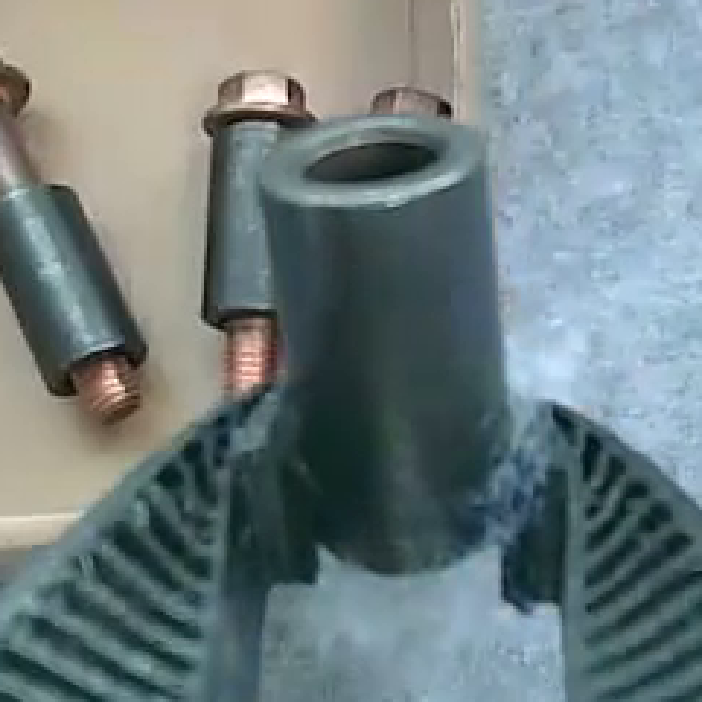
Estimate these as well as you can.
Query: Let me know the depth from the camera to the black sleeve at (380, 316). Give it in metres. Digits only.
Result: 0.101
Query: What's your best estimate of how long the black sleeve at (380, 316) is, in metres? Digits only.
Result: 0.039
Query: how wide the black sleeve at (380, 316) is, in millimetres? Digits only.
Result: 18
